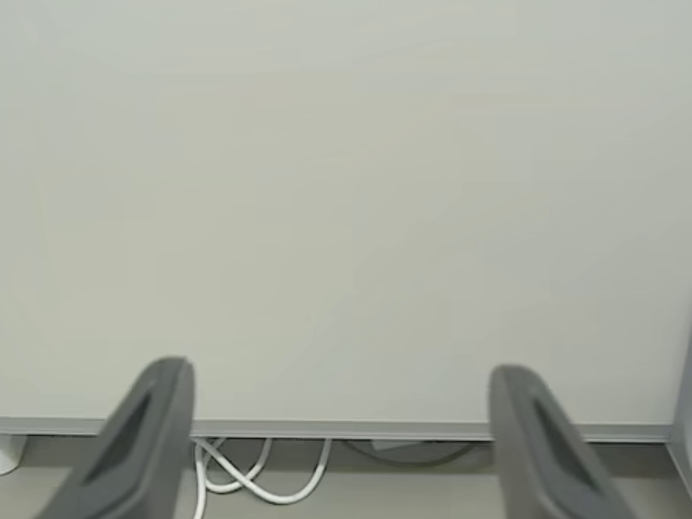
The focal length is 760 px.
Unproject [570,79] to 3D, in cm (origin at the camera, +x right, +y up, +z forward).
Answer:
(15.5, 12.4, 53.8)

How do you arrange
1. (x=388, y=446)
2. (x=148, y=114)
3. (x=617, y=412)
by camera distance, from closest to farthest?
1. (x=148, y=114)
2. (x=617, y=412)
3. (x=388, y=446)

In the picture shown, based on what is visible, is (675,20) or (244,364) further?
(244,364)

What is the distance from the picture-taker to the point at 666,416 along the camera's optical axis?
2.153 feet

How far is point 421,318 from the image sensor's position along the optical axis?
0.634m

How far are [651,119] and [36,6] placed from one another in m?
0.444

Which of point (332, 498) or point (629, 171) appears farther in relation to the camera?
point (332, 498)

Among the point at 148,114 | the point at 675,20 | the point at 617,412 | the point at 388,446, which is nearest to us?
the point at 675,20

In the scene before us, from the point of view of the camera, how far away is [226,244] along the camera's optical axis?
24.47 inches

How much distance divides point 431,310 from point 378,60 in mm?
206

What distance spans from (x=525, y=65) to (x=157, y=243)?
31.9cm

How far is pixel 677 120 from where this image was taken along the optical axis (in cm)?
54.3

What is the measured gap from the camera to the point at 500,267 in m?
0.607

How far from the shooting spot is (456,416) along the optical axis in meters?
0.676

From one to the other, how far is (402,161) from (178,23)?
0.612ft

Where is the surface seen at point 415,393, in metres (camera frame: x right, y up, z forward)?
(0.061, -0.122, 0.669)

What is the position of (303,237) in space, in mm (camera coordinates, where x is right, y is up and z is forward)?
(-35, 17, 612)

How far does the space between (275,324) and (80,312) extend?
0.176m

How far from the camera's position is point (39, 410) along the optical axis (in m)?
0.723

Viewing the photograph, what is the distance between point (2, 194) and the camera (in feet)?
2.041

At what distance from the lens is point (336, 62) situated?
21.65 inches

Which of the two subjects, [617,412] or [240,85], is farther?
[617,412]

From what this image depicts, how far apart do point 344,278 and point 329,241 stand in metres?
0.035
